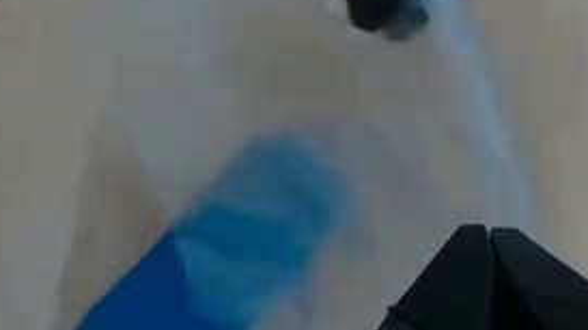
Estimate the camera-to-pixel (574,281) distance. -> Depth: 8 centimeters.
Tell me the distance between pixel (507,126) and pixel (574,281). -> Roughly 27 centimeters.
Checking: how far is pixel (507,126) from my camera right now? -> Its depth is about 34 centimeters.
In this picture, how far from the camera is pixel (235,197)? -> Its depth is about 29 centimeters.
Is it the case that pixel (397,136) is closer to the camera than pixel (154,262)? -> no
